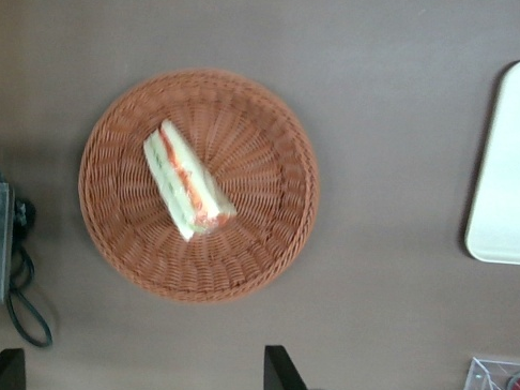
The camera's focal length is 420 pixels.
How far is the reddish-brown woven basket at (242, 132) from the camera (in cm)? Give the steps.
Actual size ≈ 28.9 cm
Edge pixels: (79, 185), (318, 185)
Size in pixels = 318 − 79 = 239 px
Depth = focal length × actual size ÷ size in pixels = 420 × 28.9 ÷ 239 = 50.8 cm
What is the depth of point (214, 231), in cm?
56.8
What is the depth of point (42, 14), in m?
0.517
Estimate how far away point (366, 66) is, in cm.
51.3
